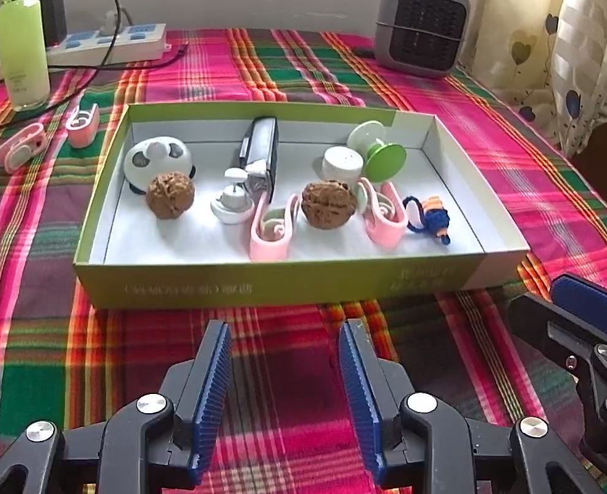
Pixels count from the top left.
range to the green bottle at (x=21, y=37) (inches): 9.2
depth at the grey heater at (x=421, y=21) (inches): 15.4
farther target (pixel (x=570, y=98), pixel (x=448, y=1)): pixel (x=570, y=98)
